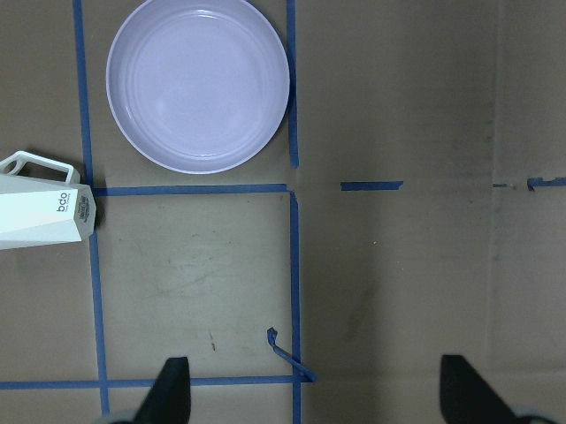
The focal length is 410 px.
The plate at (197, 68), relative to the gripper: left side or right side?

Left.

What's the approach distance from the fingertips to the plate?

0.324 metres.

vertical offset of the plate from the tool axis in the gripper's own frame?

Up: 0.189 metres.

